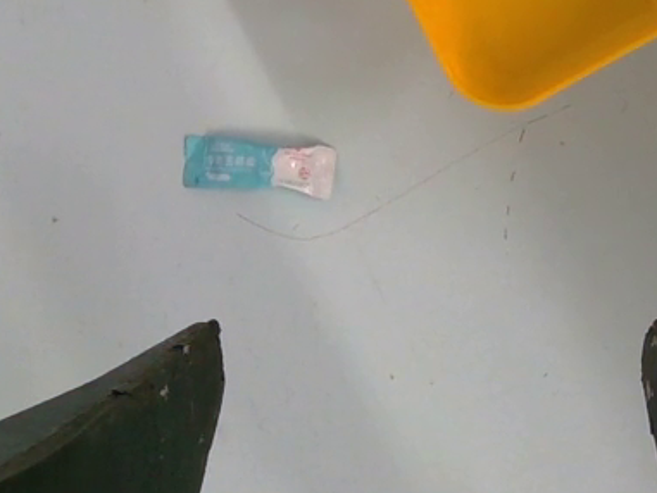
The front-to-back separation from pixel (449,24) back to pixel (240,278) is 10 cm.
